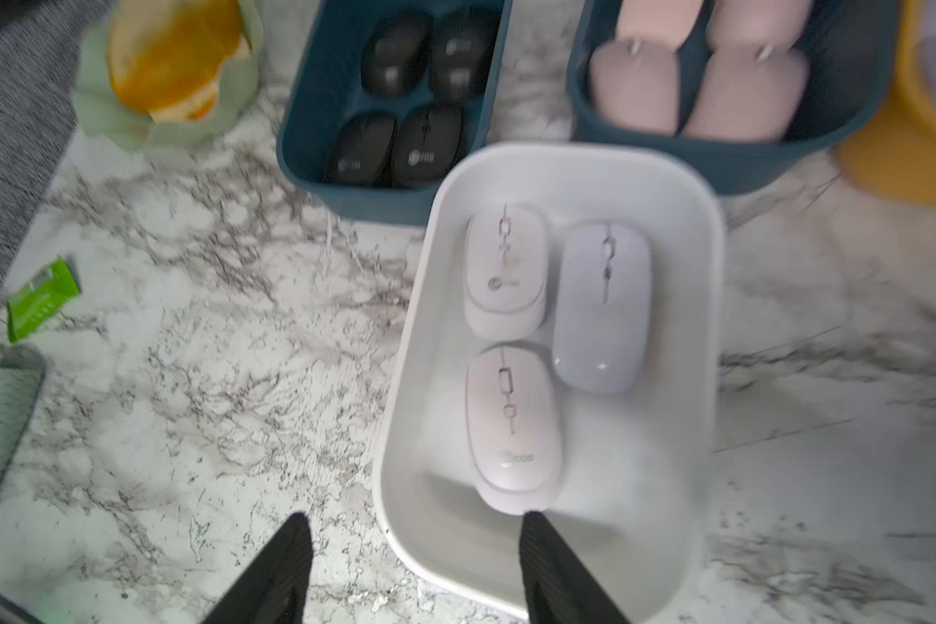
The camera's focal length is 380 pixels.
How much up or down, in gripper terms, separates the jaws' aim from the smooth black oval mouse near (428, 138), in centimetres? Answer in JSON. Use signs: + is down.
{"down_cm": -8.0}
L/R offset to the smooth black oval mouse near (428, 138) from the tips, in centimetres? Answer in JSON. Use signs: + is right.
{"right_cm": 0.5}
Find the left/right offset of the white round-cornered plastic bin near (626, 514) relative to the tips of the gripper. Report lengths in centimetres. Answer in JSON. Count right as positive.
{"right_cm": 13.0}
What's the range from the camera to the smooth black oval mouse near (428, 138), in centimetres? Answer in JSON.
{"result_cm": 30.4}
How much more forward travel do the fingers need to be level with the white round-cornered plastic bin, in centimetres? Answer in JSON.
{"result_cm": 10.2}
